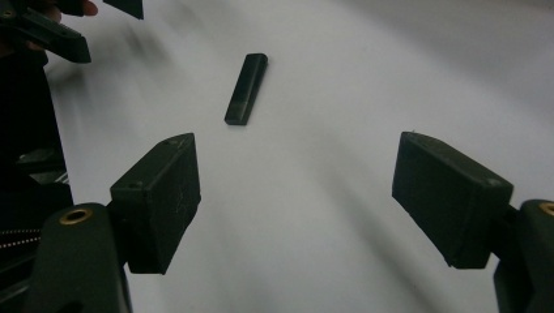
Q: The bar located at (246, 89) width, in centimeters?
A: 1.8 centimeters
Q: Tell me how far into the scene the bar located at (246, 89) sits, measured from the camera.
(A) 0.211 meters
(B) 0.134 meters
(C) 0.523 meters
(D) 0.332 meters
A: A
